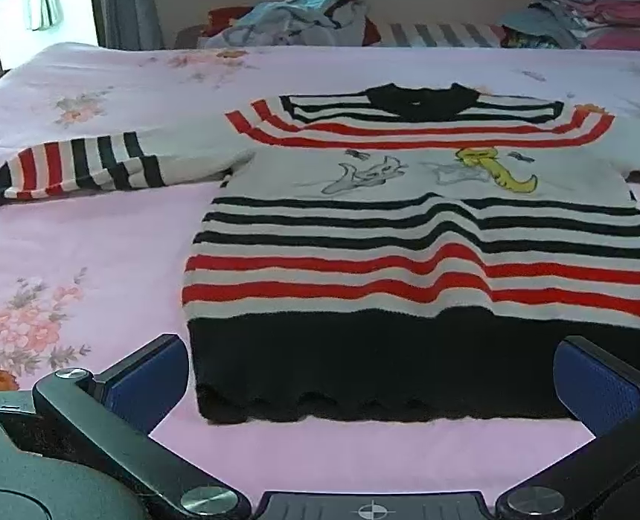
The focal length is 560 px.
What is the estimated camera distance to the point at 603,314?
394mm

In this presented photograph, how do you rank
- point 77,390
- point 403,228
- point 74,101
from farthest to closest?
1. point 74,101
2. point 403,228
3. point 77,390

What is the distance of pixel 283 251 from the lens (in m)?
0.488

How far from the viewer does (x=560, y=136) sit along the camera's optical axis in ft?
2.100

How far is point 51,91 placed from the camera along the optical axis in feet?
2.720

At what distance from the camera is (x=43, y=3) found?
340.1cm

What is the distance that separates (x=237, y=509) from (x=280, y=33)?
1.773m

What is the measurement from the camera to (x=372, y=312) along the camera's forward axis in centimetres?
42.3

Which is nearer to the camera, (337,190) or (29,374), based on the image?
(29,374)

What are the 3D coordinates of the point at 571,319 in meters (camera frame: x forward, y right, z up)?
(0.394, 0.190, -0.049)

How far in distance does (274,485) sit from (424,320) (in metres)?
0.169

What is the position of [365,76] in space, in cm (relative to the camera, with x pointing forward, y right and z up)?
(84.4, 6.9, 28.9)

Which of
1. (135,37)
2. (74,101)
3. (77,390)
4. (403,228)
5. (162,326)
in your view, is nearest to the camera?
(77,390)

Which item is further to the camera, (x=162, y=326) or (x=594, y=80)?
(x=594, y=80)

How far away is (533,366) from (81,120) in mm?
693

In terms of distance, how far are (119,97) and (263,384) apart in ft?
2.042

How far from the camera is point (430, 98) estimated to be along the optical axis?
2.457 ft

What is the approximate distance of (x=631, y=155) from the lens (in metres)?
0.583

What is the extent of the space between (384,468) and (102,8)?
2370 mm

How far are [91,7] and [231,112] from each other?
6.200 feet

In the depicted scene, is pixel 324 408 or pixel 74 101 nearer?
pixel 324 408

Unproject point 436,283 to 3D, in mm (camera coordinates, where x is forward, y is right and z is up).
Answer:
(434, 92, -19)

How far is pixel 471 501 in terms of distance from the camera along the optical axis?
63mm
